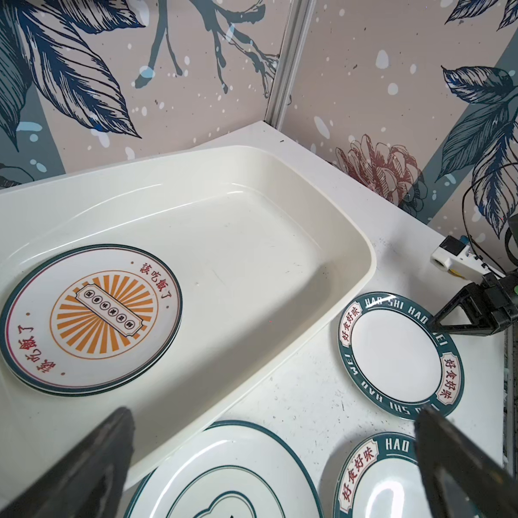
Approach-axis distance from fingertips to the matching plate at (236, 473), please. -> 106 mm
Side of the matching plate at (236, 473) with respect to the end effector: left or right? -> Left
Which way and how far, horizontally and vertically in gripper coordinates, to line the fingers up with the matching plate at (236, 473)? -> Left by 34 mm, down by 225 mm
